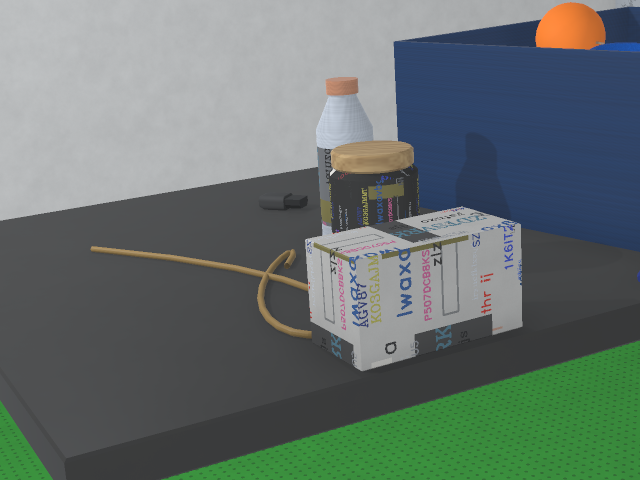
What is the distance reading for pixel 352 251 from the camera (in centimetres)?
72.5

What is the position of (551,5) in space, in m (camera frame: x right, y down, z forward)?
(0.883, -0.894, 4.199)

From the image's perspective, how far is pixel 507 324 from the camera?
0.780 metres

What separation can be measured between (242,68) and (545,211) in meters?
2.712

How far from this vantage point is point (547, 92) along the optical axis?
3.234 feet

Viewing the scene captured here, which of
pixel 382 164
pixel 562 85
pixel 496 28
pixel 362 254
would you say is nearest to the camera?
pixel 362 254

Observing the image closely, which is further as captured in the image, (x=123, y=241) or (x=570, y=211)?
(x=123, y=241)

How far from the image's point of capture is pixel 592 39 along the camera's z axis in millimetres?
1163

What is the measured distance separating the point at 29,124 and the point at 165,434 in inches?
111.42

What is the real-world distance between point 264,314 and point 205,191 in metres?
0.469

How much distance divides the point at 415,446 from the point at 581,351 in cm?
147.4

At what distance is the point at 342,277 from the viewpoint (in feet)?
2.379

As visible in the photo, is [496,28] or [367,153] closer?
[367,153]

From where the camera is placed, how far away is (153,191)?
11.718 ft

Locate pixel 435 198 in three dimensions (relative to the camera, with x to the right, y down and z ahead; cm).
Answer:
(11.8, -4.2, 112.6)

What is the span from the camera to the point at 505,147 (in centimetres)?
103.8

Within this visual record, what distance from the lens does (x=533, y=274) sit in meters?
0.904
